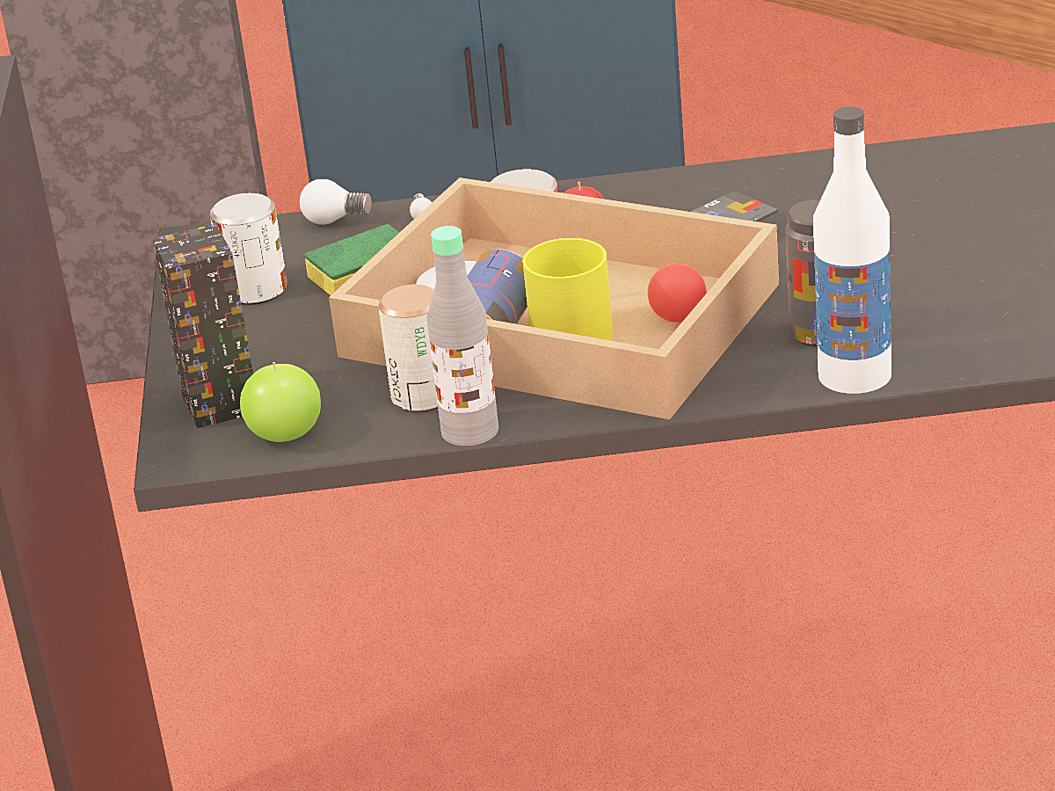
Tell me the distance from the viewpoint to the bottle at pixel (x=460, y=347). Roughly is fine.
2.5 m
how far past the box at pixel (x=205, y=322) is the spot at (x=580, y=465), depth-wise
Roughly is fine.
1.6 m
Is the camera more than 2 m away from the can at pixel (x=408, y=347)? True or false?
true
Work out how far the box at pixel (x=205, y=322) is from the bottle at pixel (x=460, y=347). Roughly is fine.
0.3 m
what is distance of the spot at (x=632, y=599) to the camera
Roughly is fine.
3.8 m
How far does the spot at (x=20, y=365) lie from the point of view of this shot? Roughly is fine.
2.7 m
Judging from the image, how far is the spot at (x=946, y=282) from the spot at (x=602, y=389)? Roughly is fine.
0.4 m
Kindly provide the distance between the can at pixel (x=408, y=347) and the spot at (x=675, y=377). Roughly is fine.
0.3 m
